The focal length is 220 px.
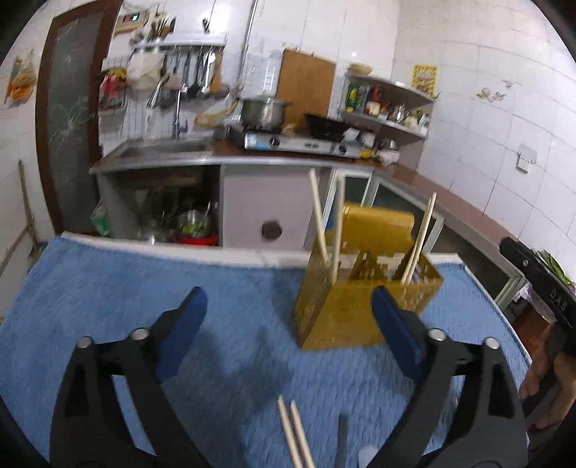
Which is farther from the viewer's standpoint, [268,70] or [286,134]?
[268,70]

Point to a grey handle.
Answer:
(342, 439)

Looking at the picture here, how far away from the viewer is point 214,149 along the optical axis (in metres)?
0.978

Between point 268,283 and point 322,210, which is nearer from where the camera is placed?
point 268,283

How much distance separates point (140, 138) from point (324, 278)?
1.470 m

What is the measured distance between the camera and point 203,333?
0.793ft

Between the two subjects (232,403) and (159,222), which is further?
(159,222)

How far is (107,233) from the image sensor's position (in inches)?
36.69

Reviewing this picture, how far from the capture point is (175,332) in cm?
7.1

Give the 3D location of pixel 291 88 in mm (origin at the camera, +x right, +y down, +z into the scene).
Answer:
(25, -979, 1323)

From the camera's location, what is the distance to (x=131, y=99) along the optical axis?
94.8 centimetres

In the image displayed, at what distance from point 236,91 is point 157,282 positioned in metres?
1.297

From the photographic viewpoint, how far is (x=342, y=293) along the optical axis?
7.47 inches

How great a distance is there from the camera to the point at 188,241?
1.107m

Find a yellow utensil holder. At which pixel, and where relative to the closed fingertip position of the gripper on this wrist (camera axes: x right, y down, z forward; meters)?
(346, 317), offset (0.061, 0.056, 0.082)

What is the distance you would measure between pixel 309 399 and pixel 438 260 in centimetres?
47.6

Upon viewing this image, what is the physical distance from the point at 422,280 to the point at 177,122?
134.6 cm

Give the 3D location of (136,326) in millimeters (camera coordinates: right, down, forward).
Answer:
(-195, 126, 219)

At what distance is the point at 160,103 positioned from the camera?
3.343 feet

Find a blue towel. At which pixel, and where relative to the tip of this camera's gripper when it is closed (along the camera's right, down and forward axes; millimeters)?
(108, 288), offset (-274, 56, 119)
